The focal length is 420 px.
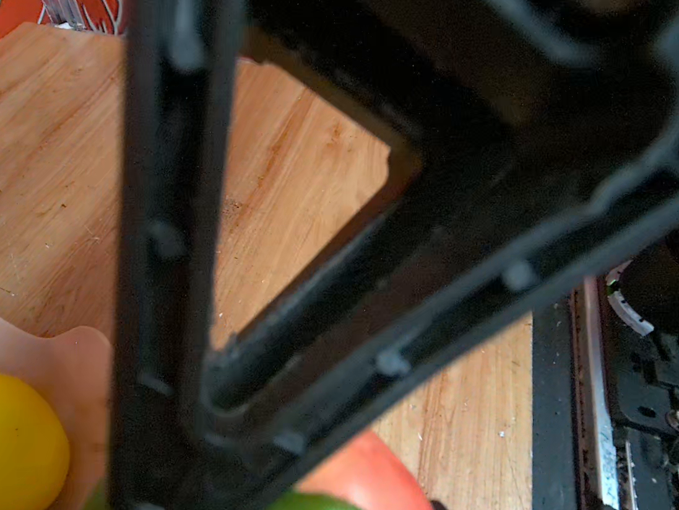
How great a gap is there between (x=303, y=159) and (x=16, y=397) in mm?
323

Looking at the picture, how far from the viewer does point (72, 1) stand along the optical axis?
0.621m

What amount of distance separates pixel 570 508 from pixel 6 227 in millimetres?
494

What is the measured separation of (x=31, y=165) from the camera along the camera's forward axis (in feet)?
1.332

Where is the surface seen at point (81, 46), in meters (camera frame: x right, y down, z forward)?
(-0.358, -0.269, 0.550)

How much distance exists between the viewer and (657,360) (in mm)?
331

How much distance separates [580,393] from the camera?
31.9 centimetres

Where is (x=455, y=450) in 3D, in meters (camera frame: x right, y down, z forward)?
(0.075, 0.121, 0.280)

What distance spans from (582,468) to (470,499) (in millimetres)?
81

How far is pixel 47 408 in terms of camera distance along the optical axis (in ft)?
0.684

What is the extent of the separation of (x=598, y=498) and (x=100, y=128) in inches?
21.36

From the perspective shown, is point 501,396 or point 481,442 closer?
point 481,442

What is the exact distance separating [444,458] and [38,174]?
44.9 cm

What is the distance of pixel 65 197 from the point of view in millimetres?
385

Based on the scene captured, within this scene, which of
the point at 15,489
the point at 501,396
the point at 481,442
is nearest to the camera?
the point at 15,489

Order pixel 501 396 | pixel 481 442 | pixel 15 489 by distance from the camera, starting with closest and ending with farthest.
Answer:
pixel 15 489
pixel 481 442
pixel 501 396

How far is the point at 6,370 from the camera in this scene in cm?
23.7

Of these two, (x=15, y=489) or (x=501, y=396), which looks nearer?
(x=15, y=489)

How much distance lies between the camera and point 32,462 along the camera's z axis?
190 millimetres

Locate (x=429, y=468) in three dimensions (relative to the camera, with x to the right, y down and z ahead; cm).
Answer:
(5.7, 12.9, 27.1)

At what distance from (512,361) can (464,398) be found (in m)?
0.049

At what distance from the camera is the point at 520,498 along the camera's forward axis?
0.267 meters
